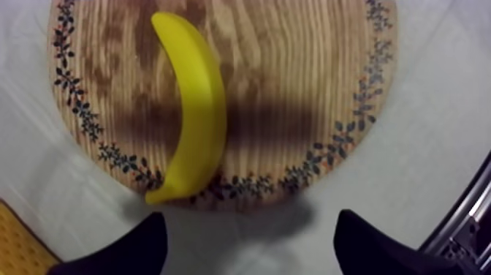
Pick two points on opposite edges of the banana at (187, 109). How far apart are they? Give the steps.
Physical span ≈ 14.1 cm
Opposite edges: (185, 197), (190, 23)
Apparent span = √((190 - 185)² + (197 - 23)²) = 174 px
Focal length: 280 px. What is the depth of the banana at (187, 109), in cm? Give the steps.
Distance = focal length × physical span / apparent span = 280 × 14.1 / 174 = 22.7 cm
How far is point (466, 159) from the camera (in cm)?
23.1
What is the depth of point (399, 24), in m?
0.209
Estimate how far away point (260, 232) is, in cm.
25.7
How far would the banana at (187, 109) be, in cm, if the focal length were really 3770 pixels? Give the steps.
Distance = focal length × physical span / apparent span = 3770 × 14.1 / 174 = 305.5 cm
